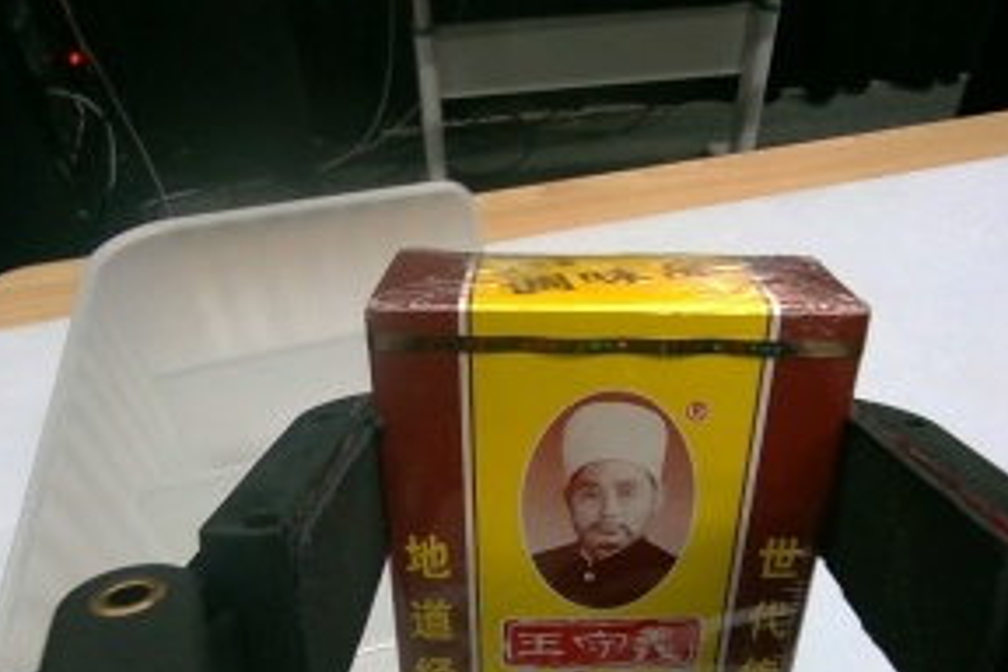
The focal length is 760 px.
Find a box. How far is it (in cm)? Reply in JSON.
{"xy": [610, 393], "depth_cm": 8.5}
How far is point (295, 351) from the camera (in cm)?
25.2
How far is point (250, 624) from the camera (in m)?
0.07
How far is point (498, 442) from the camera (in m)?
0.09
